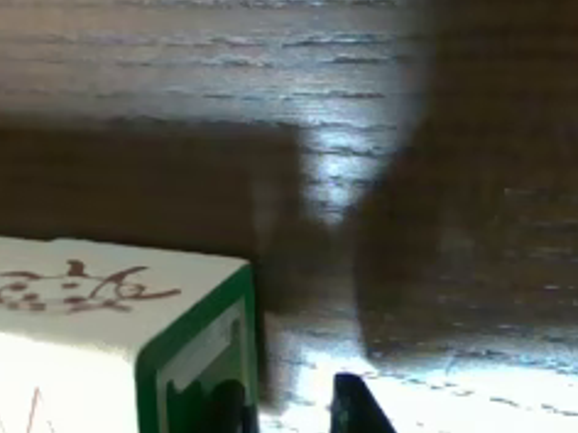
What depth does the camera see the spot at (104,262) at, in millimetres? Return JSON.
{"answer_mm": 106}

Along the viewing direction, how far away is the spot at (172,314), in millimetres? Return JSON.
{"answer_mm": 90}

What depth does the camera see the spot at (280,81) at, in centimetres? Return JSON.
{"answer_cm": 9.6}

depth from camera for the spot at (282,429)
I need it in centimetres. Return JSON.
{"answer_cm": 11.6}

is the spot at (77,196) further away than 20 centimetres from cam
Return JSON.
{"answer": false}

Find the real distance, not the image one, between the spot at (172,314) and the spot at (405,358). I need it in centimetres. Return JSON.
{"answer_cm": 3.2}

